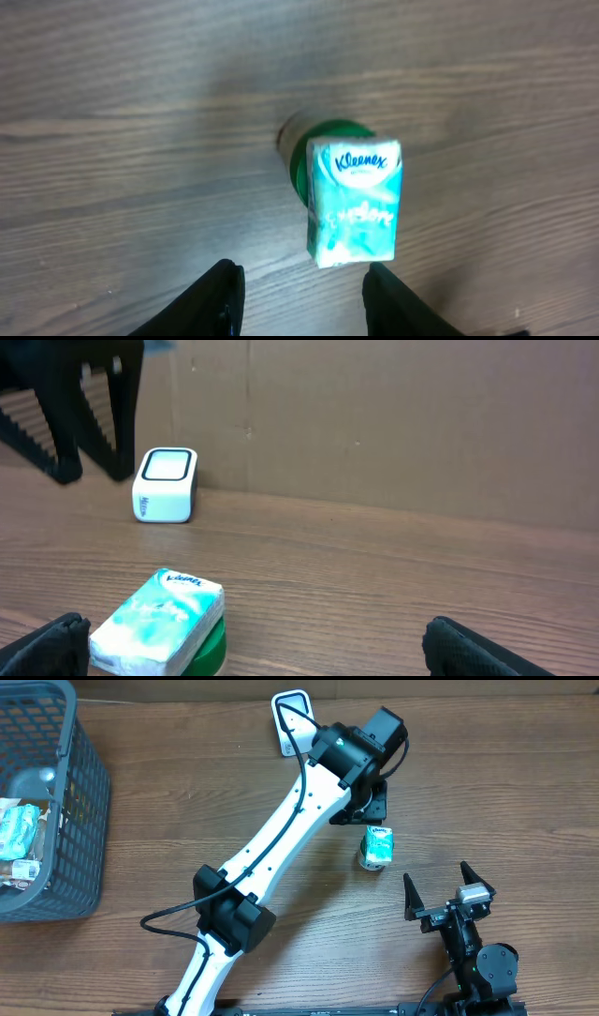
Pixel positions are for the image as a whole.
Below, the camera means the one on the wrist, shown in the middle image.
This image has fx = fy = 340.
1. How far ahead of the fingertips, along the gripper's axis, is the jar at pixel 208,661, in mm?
75
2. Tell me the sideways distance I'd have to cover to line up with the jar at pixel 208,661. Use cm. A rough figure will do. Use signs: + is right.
-3
